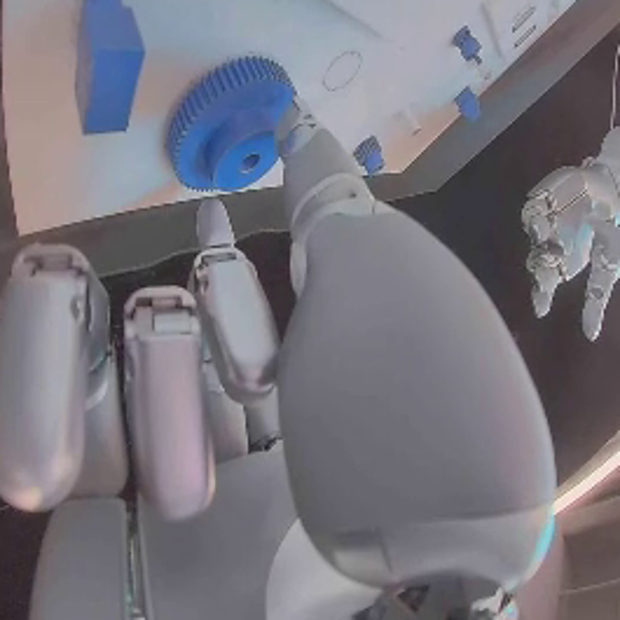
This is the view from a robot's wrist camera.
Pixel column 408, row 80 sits 185mm from the camera.
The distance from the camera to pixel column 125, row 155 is 106mm.
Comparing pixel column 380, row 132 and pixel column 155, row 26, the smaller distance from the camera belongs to pixel column 155, row 26.
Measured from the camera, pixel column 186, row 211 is 178mm away.
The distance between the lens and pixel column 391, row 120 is 229mm.
